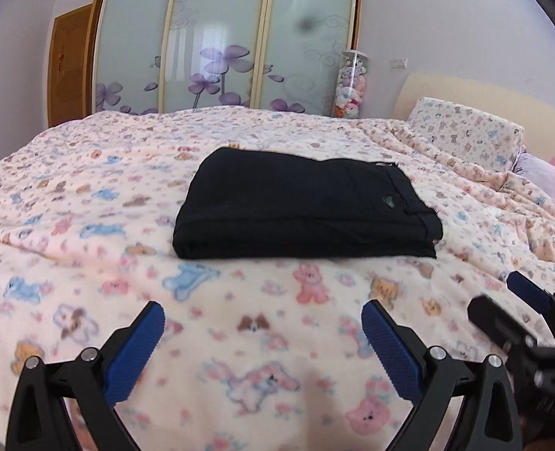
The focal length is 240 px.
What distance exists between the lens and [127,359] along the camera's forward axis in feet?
0.210

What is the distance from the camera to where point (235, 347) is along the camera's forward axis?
140 millimetres

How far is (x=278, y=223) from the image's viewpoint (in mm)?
221

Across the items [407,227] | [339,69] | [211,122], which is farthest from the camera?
[339,69]

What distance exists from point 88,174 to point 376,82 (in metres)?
2.100

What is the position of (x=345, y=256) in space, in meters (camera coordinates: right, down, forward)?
(0.071, 0.031, 0.240)

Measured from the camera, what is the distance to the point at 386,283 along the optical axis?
0.710ft

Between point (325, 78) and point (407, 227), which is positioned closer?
point (407, 227)

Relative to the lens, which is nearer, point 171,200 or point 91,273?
point 91,273

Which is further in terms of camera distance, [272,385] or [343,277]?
[343,277]

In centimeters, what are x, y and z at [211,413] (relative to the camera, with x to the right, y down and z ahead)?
(-3.4, 10.0, 9.5)

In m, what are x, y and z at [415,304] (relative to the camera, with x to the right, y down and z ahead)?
(0.133, 0.073, 0.192)

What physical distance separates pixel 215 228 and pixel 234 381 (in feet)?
0.436

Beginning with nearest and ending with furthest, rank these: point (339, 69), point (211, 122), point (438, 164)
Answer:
1. point (438, 164)
2. point (211, 122)
3. point (339, 69)

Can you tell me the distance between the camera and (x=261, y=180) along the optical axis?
0.298 m

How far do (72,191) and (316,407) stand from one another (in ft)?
1.482

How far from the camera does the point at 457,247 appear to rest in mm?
287

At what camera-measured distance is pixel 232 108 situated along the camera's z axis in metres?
1.159

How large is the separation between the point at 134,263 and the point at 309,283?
15.4cm

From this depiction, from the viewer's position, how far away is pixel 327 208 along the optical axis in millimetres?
248

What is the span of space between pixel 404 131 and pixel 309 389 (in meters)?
1.197

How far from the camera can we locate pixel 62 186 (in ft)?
0.991

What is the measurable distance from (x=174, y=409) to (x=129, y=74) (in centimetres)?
243.0
